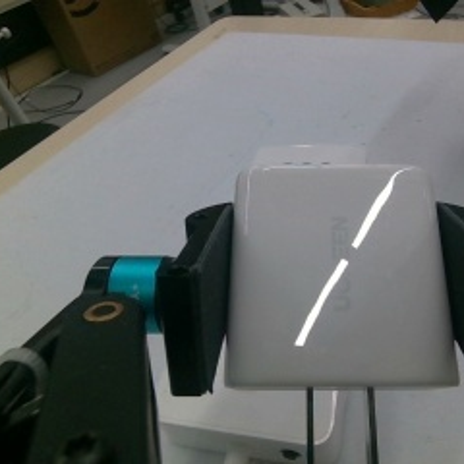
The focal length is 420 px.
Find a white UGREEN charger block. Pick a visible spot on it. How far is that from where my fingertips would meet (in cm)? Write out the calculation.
Where the fingertips would meet: at (331, 259), depth: about 11.4 cm
White UGREEN charger block: at (339, 316), depth: about 7.7 cm
Ahead = object depth - fingertip depth = 7.7 - 11.4 = -3.7 cm
Right of the fingertips: about -0.2 cm
Down from the fingertips: about 0.8 cm
Total distance = sqrt(ahead^2 + right^2 + down^2) = sqrt((-3.7)^2 + (-0.2)^2 + 0.8^2) = 3.8 cm
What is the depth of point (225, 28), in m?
0.631
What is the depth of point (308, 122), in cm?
40.2
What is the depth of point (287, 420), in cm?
18.0
